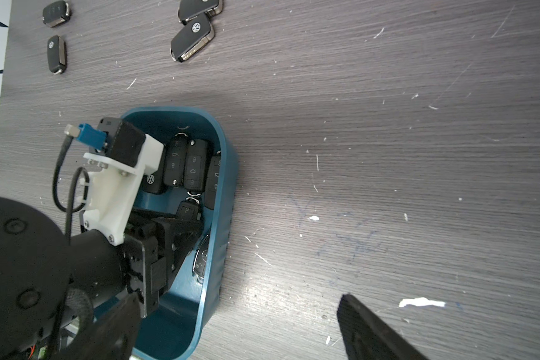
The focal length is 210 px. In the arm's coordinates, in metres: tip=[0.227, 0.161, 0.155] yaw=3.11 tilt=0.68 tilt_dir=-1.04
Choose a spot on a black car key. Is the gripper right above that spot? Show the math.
Black car key: pixel (176, 147)
Going straight down, the gripper lands at: (298, 248)
Gap right in the image: about -0.148 m
Gap up in the image: about 0.113 m
Image right, in the arm's axes = (cos(yaw), sin(yaw)) = (cos(3.11), sin(3.11)) = (-1.000, 0.032)
Image up, in the arm's axes = (-sin(yaw), cos(yaw)) = (-0.032, -1.000)
Move = gap right * image right + gap up * image up = -0.148 * (-1.000, 0.032) + 0.113 * (-0.032, -1.000) = (0.144, -0.118) m
Goal = tip + move = (0.227, 0.161) + (0.144, -0.118) = (0.371, 0.043) m
Length of the move = sqrt(0.144^2 + (-0.118)^2) = 0.186 m
Lined up (within 0.02 m)? 0.186 >= 0.02, so no
